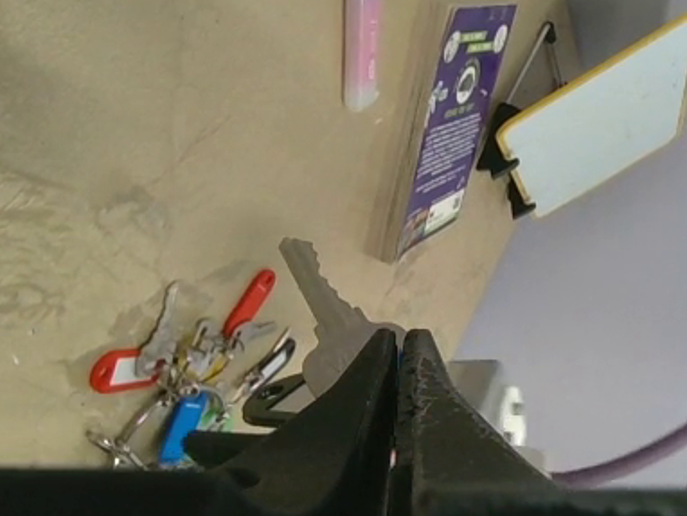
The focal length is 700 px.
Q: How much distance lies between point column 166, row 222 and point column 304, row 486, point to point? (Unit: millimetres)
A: 295 mm
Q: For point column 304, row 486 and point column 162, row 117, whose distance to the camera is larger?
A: Point column 162, row 117
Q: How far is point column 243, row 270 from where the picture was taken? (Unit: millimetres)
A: 425 mm
